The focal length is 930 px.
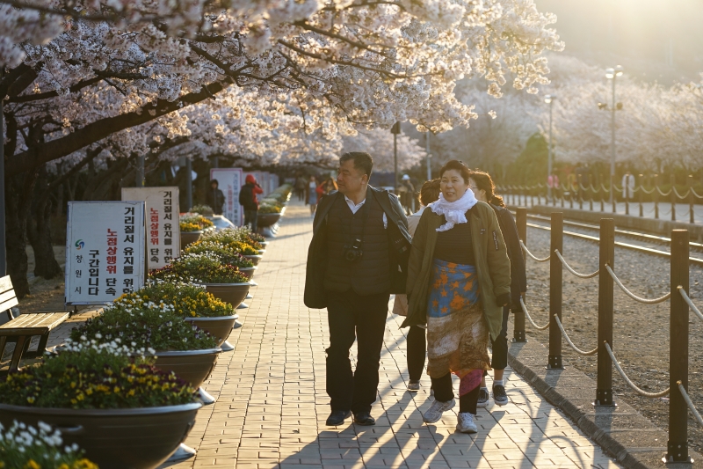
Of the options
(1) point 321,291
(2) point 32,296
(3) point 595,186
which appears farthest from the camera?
(3) point 595,186

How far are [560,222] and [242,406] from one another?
336 cm

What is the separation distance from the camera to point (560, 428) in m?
6.64

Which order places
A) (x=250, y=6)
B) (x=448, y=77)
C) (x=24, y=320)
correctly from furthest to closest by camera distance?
(x=448, y=77), (x=24, y=320), (x=250, y=6)

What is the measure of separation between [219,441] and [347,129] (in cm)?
929

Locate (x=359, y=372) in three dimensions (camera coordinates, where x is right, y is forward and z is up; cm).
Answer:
(6, 670, -99)

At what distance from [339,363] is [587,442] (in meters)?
1.77

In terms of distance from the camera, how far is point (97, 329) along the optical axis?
6391 millimetres

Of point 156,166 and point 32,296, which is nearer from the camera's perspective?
point 32,296

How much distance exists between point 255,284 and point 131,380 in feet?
22.5

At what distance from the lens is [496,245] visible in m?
6.39

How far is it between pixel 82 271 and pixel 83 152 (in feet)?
55.2

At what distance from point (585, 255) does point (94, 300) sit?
13374 millimetres

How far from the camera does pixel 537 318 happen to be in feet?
42.3

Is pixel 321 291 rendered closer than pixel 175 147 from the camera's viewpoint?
Yes

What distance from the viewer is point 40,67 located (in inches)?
440

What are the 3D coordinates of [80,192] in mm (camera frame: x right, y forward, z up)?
(-11499, 39531, 1789)

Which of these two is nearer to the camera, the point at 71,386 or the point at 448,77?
the point at 71,386

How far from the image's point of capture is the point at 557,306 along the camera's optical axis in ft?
28.1

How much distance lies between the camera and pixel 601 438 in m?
6.16

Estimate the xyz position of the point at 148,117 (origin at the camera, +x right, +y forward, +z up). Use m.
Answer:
(-2.54, 11.68, 1.46)

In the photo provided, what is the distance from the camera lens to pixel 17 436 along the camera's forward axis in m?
4.28

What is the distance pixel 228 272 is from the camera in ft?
35.9
